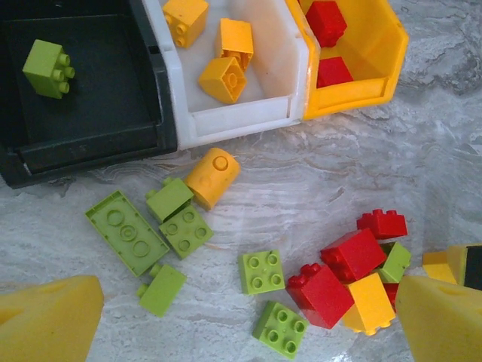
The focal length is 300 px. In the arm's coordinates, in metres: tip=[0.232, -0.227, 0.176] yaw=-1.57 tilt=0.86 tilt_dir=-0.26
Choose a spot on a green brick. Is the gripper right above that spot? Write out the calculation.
Green brick: at (114, 218)
Spot straight below the gripper: (192, 295)
Error right in the image ~ -0.065 m
Error up in the image ~ 0.056 m
Image right, in the arm's axes = (cos(yaw), sin(yaw)) = (cos(-1.57), sin(-1.57)) = (0.001, -1.000)
Image up, in the arm's axes = (-sin(yaw), cos(yaw)) = (1.000, 0.001)
Move = error right * image right + error up * image up = -0.065 * (0.001, -1.000) + 0.056 * (1.000, 0.001) = (0.056, 0.065) m
Target = tip + move = (0.232, -0.227) + (0.056, 0.065) = (0.288, -0.162) m
Length of the move = sqrt(0.056**2 + 0.065**2) = 0.086 m
Lined up (within 0.02 m)? 0.086 >= 0.02, so no
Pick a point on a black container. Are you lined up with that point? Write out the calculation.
Black container: at (114, 117)
Spot straight below the gripper: (192, 295)
Error right in the image ~ -0.079 m
Error up in the image ~ 0.148 m
Image right, in the arm's axes = (cos(yaw), sin(yaw)) = (cos(-1.57), sin(-1.57)) = (0.001, -1.000)
Image up, in the arm's axes = (-sin(yaw), cos(yaw)) = (1.000, 0.001)
Move = error right * image right + error up * image up = -0.079 * (0.001, -1.000) + 0.148 * (1.000, 0.001) = (0.148, 0.079) m
Target = tip + move = (0.232, -0.227) + (0.148, 0.079) = (0.380, -0.148) m
Length of the move = sqrt(0.148**2 + 0.079**2) = 0.168 m
Lined up (within 0.02 m)? 0.168 >= 0.02, so no
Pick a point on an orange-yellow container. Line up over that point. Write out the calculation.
Orange-yellow container: at (373, 41)
Spot straight below the gripper: (192, 295)
Error right in the image ~ 0.175 m
Error up in the image ~ 0.259 m
Image right, in the arm's axes = (cos(yaw), sin(yaw)) = (cos(-1.57), sin(-1.57)) = (0.001, -1.000)
Image up, in the arm's axes = (-sin(yaw), cos(yaw)) = (1.000, 0.001)
Move = error right * image right + error up * image up = 0.175 * (0.001, -1.000) + 0.259 * (1.000, 0.001) = (0.259, -0.175) m
Target = tip + move = (0.232, -0.227) + (0.259, -0.175) = (0.491, -0.402) m
Length of the move = sqrt(0.259**2 + (-0.175)**2) = 0.313 m
Lined up already (within 0.02 m)? 0.313 >= 0.02, so no
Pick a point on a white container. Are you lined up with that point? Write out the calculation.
White container: at (269, 103)
Spot straight below the gripper: (192, 295)
Error right in the image ~ 0.053 m
Error up in the image ~ 0.158 m
Image right, in the arm's axes = (cos(yaw), sin(yaw)) = (cos(-1.57), sin(-1.57)) = (0.001, -1.000)
Image up, in the arm's axes = (-sin(yaw), cos(yaw)) = (1.000, 0.001)
Move = error right * image right + error up * image up = 0.053 * (0.001, -1.000) + 0.158 * (1.000, 0.001) = (0.158, -0.053) m
Target = tip + move = (0.232, -0.227) + (0.158, -0.053) = (0.390, -0.280) m
Length of the move = sqrt(0.158**2 + (-0.053)**2) = 0.167 m
Lined up (within 0.02 m)? 0.167 >= 0.02, so no
